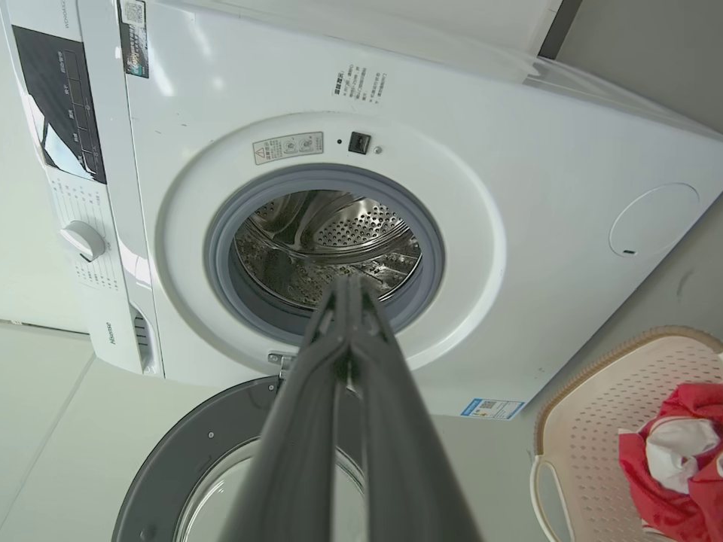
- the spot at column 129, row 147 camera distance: 0.401 meters
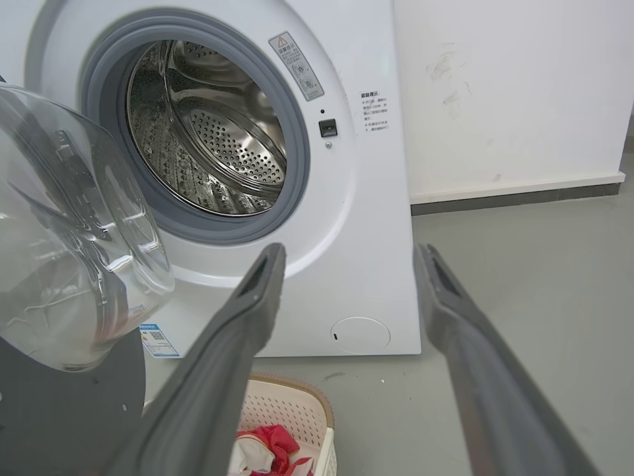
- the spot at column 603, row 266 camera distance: 0.737 meters
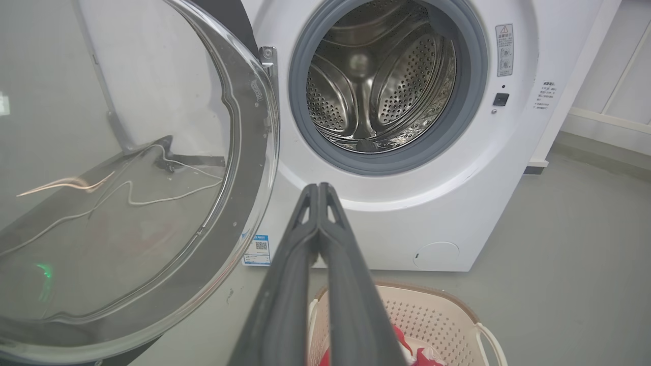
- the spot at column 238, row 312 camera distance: 0.583 meters
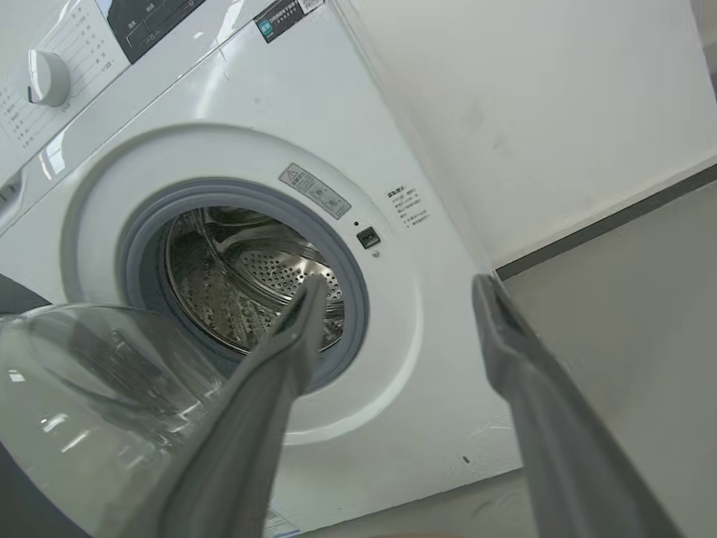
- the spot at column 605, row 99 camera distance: 0.832 meters
